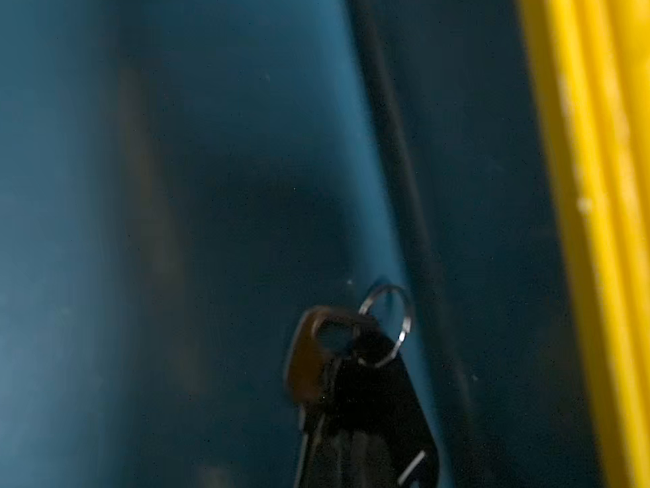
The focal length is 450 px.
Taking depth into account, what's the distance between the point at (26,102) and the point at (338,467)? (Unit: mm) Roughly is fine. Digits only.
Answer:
103
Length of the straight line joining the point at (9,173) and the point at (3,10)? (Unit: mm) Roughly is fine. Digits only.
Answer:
36
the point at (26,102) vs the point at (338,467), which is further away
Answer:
point at (26,102)
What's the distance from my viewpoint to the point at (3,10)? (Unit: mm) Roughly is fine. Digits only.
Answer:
104
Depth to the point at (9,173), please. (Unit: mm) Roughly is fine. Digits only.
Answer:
106
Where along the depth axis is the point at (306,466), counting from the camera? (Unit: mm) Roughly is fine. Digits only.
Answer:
102
